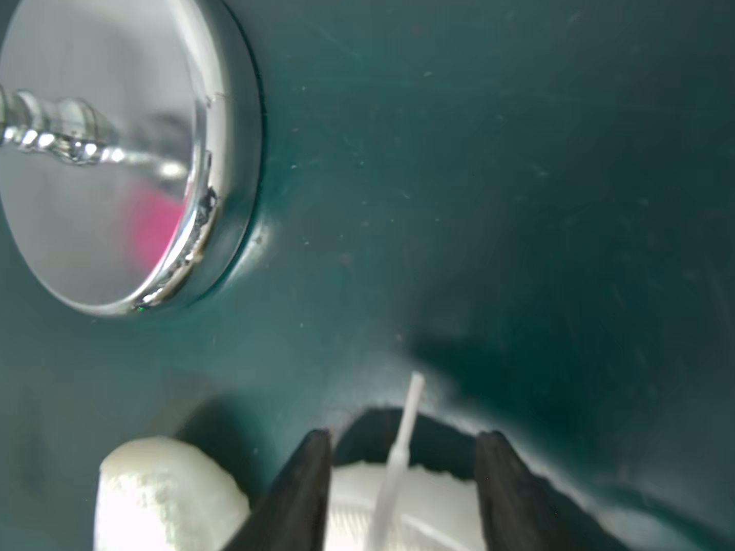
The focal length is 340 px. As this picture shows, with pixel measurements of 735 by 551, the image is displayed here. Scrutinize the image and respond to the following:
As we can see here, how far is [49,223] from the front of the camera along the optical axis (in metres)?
0.16

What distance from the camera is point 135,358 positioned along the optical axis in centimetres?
19.0

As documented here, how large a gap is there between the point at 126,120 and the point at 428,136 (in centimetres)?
12.0

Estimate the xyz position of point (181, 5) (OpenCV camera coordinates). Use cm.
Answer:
(-6.9, -9.4, 13.0)

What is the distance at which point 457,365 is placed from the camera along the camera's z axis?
4.64 inches

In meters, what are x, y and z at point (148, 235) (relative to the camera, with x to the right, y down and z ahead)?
(-0.085, -0.015, 0.141)

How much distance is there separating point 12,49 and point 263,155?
0.13 metres

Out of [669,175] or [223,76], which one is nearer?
[669,175]

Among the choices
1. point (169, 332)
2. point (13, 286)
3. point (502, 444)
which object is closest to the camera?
point (502, 444)

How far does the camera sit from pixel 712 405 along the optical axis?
0.299 ft

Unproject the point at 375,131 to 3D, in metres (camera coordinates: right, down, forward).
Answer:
(0.004, -0.050, 0.127)

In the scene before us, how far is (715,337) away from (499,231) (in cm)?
6.4

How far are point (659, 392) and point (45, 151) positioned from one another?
225 millimetres

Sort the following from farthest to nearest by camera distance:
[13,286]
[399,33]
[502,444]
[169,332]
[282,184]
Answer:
1. [13,286]
2. [169,332]
3. [282,184]
4. [399,33]
5. [502,444]

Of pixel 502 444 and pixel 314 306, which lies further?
pixel 314 306

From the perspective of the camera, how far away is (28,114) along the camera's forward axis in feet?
0.42

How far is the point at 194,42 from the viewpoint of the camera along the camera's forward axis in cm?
12.9

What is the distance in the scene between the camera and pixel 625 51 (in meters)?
0.09

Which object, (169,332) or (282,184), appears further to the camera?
(169,332)

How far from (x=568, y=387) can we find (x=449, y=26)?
118 mm

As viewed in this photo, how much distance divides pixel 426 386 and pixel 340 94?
107 millimetres

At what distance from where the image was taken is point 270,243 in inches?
5.86

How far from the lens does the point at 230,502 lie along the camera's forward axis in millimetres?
139
